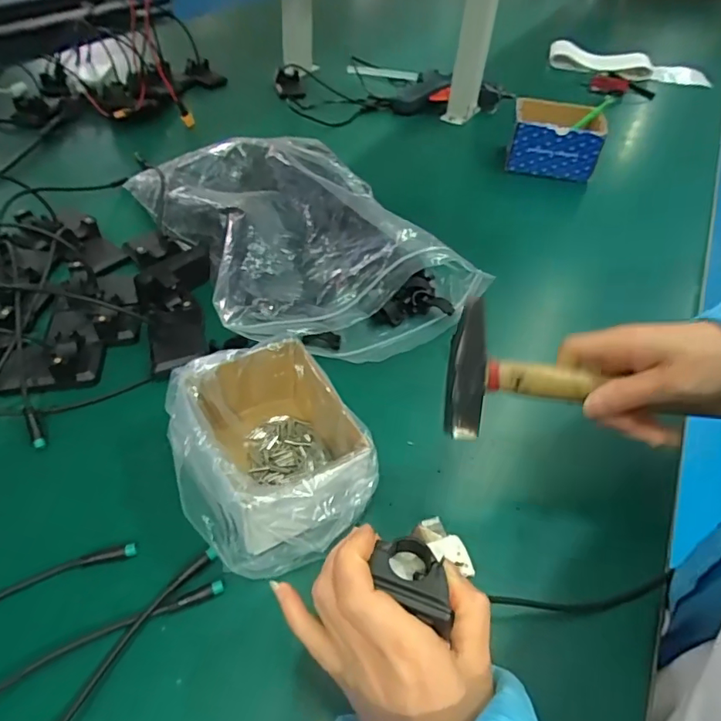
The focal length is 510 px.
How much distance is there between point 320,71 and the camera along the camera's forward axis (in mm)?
1070

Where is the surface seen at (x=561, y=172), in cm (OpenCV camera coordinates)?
(29.9, -27.9, 75.7)

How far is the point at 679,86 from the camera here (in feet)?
3.622

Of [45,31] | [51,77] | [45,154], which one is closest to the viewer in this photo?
[45,154]

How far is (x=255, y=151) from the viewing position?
0.600 meters

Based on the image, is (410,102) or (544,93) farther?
(544,93)

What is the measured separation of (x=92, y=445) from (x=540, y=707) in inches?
14.36

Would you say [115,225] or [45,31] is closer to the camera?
[115,225]

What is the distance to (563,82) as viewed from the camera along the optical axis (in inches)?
44.87

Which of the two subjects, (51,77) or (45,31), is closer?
(51,77)

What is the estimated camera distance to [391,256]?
1.515 ft

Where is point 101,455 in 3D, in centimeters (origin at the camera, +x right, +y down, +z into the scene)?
(-20.0, 7.4, 39.3)

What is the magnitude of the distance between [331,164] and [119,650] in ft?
1.796

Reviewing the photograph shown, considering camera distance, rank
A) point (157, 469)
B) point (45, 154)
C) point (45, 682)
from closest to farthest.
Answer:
point (45, 682) → point (157, 469) → point (45, 154)

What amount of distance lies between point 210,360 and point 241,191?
0.921 ft

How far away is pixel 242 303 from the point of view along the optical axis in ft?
1.442

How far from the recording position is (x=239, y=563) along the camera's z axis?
0.329m

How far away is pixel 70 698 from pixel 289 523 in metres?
0.151

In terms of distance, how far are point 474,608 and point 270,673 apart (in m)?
0.144

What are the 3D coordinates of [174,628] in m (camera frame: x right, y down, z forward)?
(-0.113, 0.164, 0.311)

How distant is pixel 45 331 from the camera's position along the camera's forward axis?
1.604ft

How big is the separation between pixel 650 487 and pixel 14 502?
0.521 m

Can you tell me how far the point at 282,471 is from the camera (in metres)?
0.386
